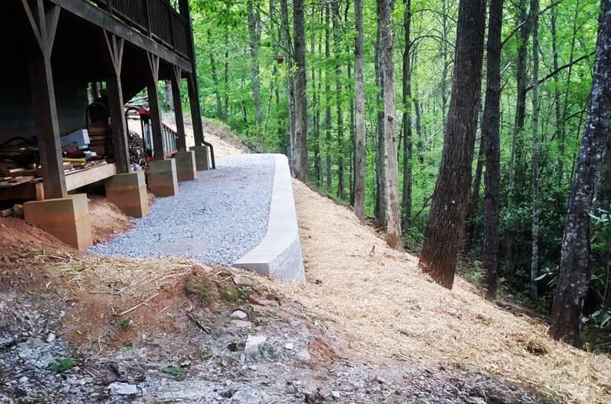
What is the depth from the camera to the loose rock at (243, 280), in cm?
399.8
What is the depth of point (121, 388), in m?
2.840
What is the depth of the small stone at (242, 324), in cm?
352.0
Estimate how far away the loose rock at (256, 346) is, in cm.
329.5
